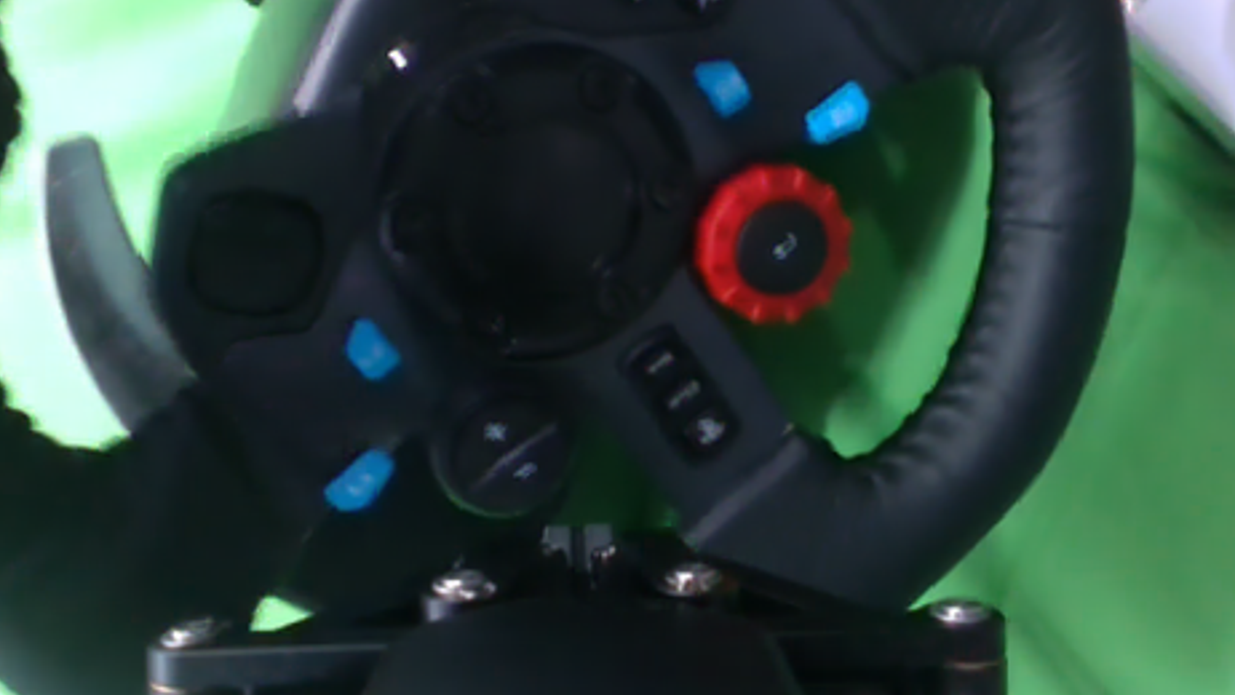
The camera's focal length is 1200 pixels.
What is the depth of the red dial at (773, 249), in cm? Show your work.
True size ≈ 3.6 cm
Edge pixels: (773, 167), (773, 322)
Size in the image = 322 - 167 = 155 px
Depth = focal length × true size / size in the image = 1200 × 3.6 / 155 = 27.9 cm
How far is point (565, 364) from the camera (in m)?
0.270
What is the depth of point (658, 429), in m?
0.278
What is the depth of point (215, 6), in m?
0.533
